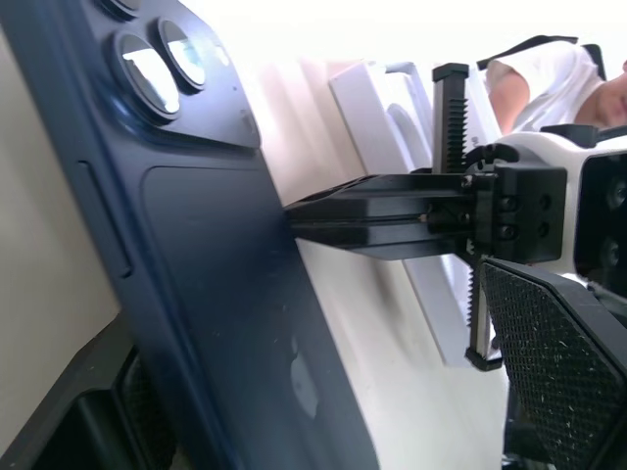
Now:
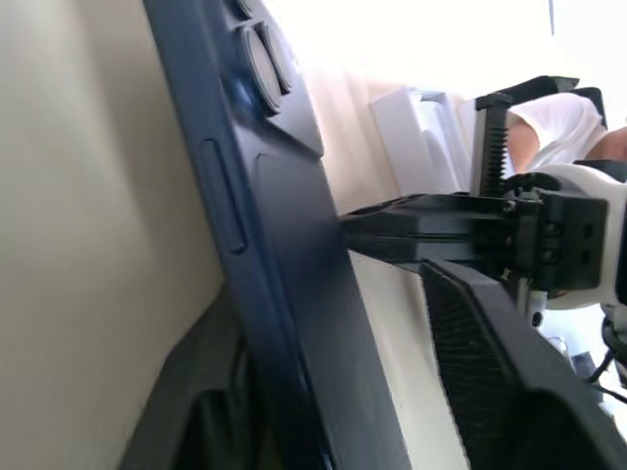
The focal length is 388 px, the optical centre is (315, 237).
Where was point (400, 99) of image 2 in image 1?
[359, 74]
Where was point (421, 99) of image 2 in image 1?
[386, 71]
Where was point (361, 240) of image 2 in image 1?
[310, 228]
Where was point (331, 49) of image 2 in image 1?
[280, 26]
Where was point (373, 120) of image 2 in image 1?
[333, 98]
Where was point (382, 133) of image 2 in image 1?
[344, 111]
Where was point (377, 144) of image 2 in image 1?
[338, 123]
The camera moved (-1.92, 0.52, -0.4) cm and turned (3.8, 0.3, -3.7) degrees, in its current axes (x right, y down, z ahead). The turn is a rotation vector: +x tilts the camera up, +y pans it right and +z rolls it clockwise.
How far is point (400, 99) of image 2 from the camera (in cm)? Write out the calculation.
Match in image 1: (359, 74)
Lens distortion: small
Corrected for the turn = (359, 74) rotated by (-3.8, -0.3, 3.7) degrees = (365, 107)
Disparity in x = 365 − 400 = -35 px
Pixels from centre = 365 − 315 = 50 px
Depth = (focal length × move right − pixels from centre × move ahead) / disparity = (388 × (-1.92) − 50 × (-0.4)) / (-35) = (-744.96 − (-20)) / (-35) = -724.96 / (-35) = 20.7 cm
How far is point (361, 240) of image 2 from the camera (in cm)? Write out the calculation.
Match in image 1: (310, 228)
Lens distortion: small
Corrected for the turn = (310, 228) rotated by (-3.8, -0.3, 3.7) degrees = (308, 253)
Disparity in x = 308 − 361 = -53 px
Pixels from centre = 308 − 315 = -7 px
Depth = (focal length × move right − pixels from centre × move ahead) / disparity = (388 × (-1.92) − (-7) × (-0.4)) / (-53) = (-744.96 − 2.8) / (-53) = -747.76 / (-53) = 14.1 cm
